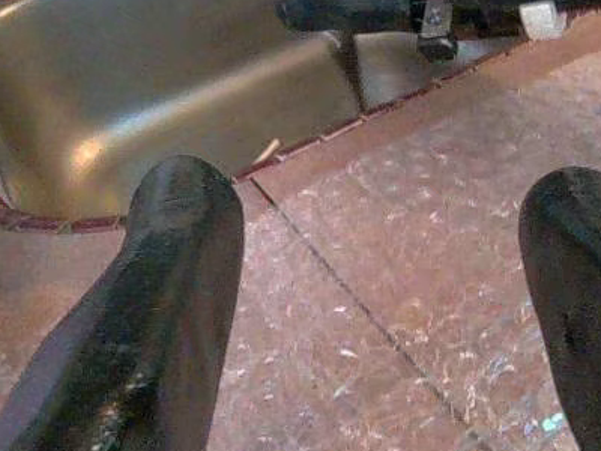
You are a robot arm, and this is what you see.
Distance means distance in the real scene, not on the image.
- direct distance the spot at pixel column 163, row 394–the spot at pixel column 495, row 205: 15.2 centimeters
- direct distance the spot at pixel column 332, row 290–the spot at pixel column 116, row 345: 11.9 centimeters
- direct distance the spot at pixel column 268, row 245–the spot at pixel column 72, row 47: 35.2 centimeters
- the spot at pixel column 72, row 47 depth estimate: 47.1 centimeters
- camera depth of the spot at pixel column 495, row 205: 19.1 centimeters
